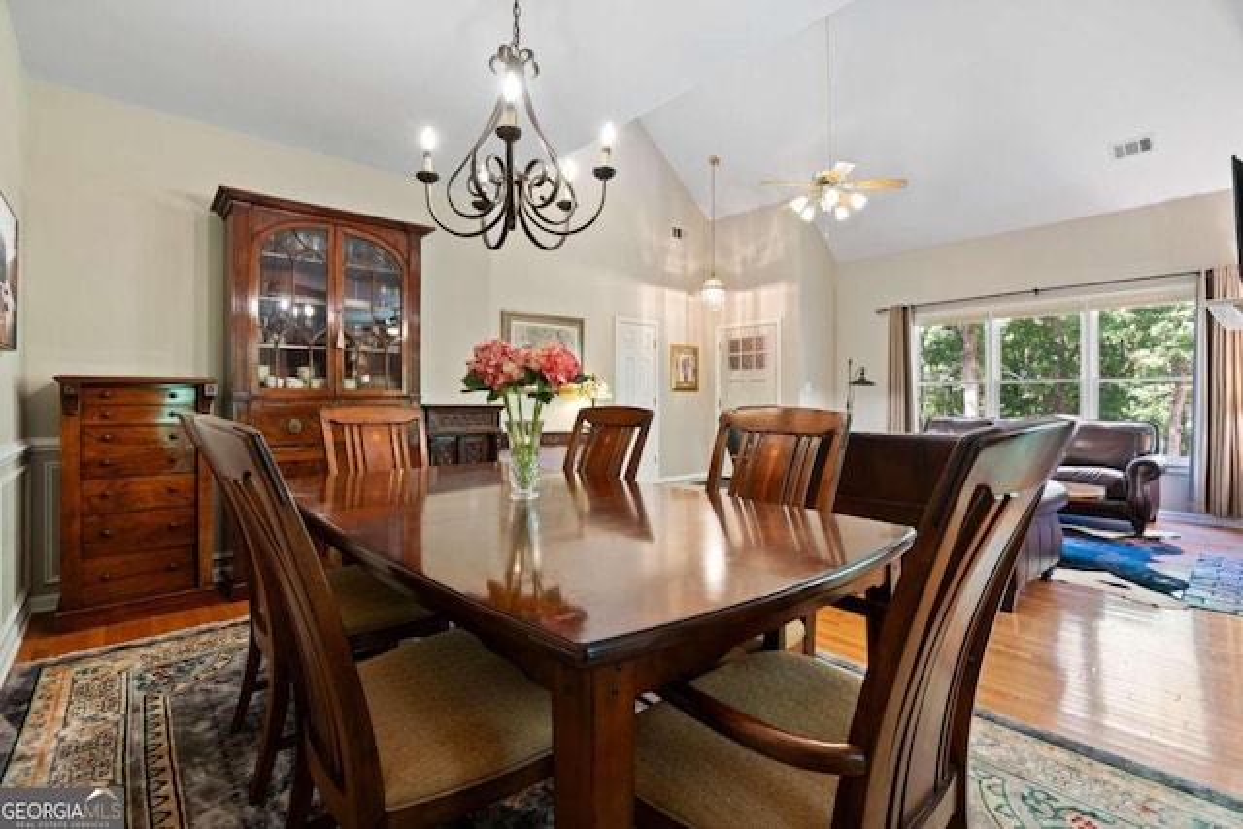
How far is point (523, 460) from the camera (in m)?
1.776
